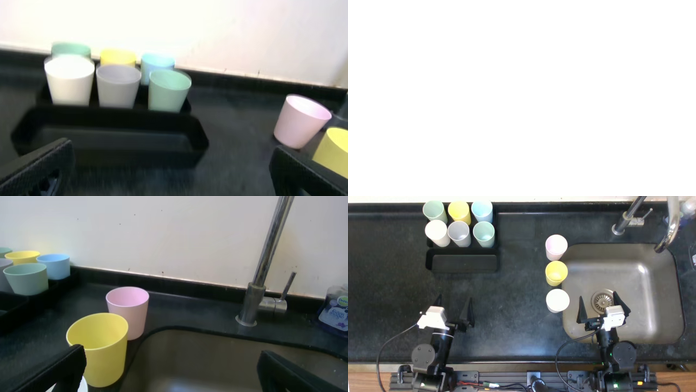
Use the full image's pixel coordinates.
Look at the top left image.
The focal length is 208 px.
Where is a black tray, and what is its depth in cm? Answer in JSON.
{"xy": [108, 139], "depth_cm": 32.8}
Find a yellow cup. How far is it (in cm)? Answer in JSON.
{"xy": [343, 153], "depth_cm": 27.7}
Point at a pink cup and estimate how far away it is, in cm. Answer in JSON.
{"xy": [301, 120], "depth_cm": 35.9}
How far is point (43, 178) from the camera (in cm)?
8.1
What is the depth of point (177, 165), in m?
0.297
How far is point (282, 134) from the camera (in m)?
0.398
